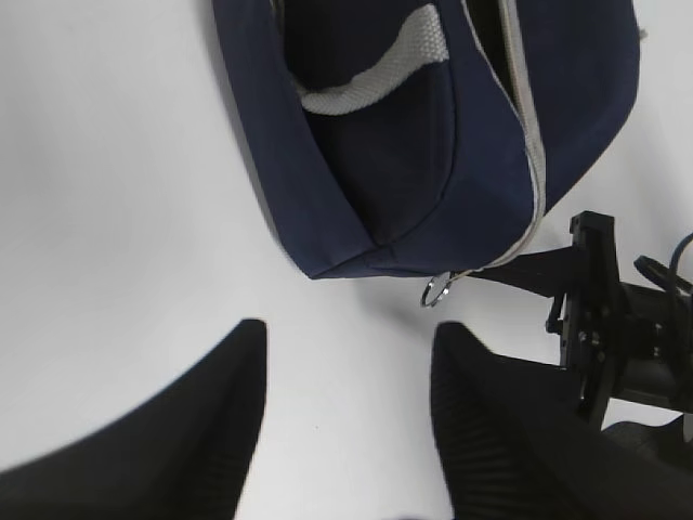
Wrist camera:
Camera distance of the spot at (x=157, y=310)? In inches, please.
13.7 inches from the camera.
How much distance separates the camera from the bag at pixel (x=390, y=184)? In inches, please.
About 9.1 inches from the camera.
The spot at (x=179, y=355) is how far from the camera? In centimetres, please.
Looks like 34.8 centimetres.
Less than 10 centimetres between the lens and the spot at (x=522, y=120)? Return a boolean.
false
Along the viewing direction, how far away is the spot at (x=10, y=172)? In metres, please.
I'd estimate 0.331 metres.
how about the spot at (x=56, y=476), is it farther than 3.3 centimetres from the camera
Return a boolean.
true
